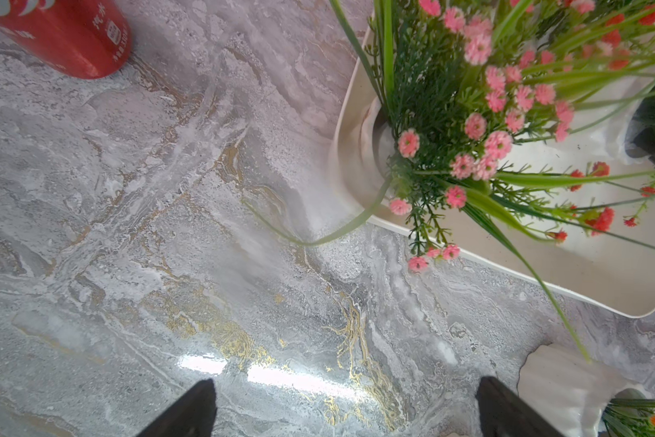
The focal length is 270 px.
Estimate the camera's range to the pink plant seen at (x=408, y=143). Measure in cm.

Around 12.3 cm

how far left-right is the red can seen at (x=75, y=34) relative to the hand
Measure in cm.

16.9 cm to the left

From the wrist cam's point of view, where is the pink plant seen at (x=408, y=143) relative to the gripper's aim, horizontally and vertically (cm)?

2.7 cm to the right, 6.8 cm up

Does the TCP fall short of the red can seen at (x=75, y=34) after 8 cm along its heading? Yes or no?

Yes

